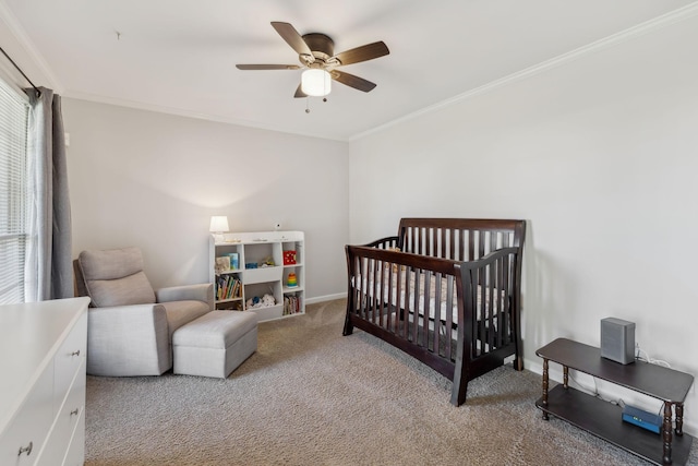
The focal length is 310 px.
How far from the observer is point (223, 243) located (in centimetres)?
344

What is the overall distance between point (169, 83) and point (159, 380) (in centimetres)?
245

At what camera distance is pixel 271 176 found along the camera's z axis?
4.02 meters

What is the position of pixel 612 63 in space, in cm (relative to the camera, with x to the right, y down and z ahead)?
(174, -112, 203)

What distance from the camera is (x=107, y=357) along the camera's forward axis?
7.64ft

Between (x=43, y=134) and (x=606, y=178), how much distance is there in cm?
384

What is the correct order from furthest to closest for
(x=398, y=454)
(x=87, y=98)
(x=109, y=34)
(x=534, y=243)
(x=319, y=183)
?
(x=319, y=183) → (x=87, y=98) → (x=534, y=243) → (x=109, y=34) → (x=398, y=454)

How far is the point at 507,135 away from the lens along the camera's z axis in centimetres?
262

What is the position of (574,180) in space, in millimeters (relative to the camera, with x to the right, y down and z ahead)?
(1630, -379, 2221)

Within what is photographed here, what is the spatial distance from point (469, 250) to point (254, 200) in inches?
103

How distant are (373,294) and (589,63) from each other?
2.36m

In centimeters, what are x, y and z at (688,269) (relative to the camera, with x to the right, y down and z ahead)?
(196, 21, 177)

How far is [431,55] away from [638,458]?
267cm

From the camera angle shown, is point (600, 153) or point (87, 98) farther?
point (87, 98)

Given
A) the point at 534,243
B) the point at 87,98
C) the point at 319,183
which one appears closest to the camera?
the point at 534,243

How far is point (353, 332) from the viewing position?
10.7ft

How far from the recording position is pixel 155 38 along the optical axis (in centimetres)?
200

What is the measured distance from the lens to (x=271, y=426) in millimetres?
1839

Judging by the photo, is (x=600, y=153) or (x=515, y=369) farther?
(x=515, y=369)

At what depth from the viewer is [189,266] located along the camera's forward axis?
3504mm

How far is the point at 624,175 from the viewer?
199 cm

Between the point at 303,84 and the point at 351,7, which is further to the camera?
the point at 303,84

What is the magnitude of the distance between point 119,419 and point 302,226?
2.81m
